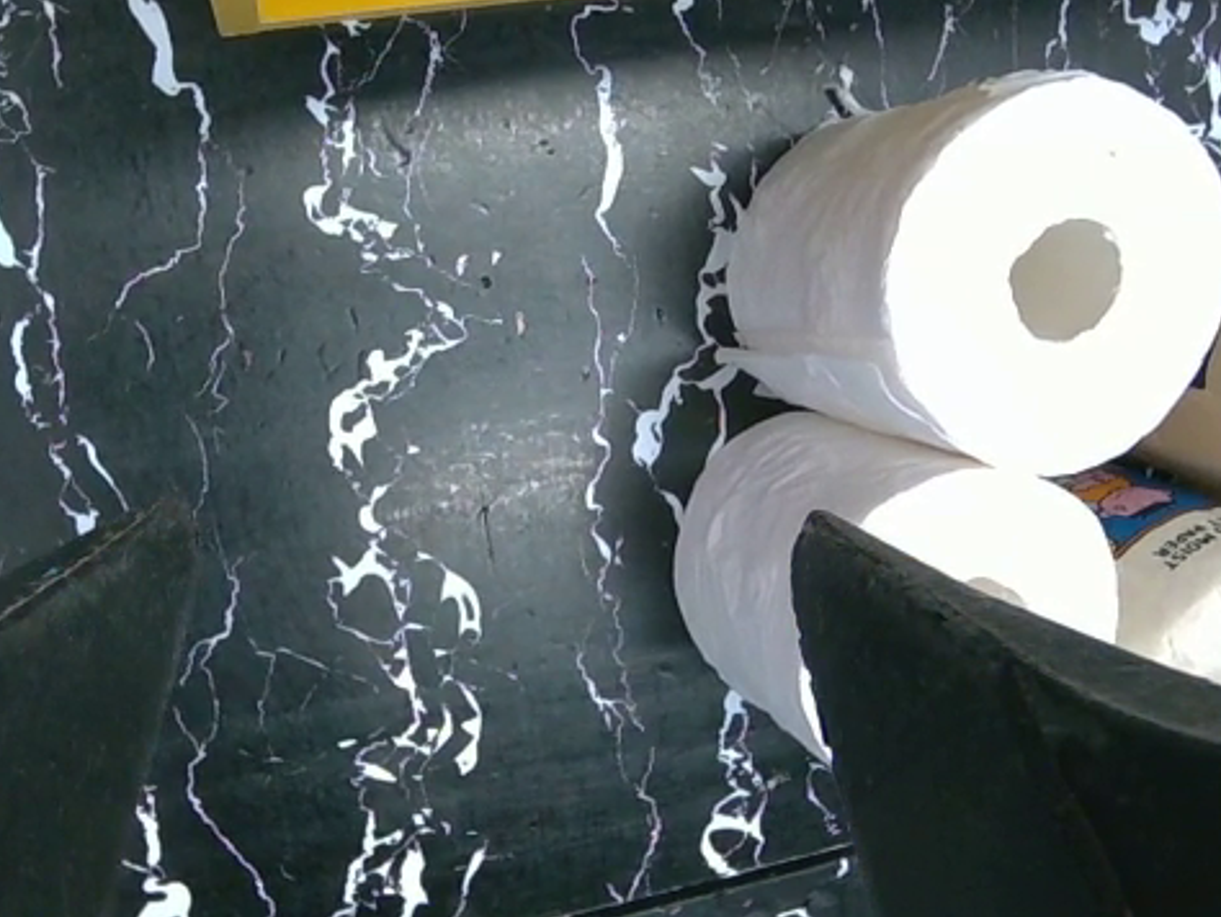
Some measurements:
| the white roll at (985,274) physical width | 14 centimetres |
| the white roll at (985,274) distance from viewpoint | 27 centimetres |
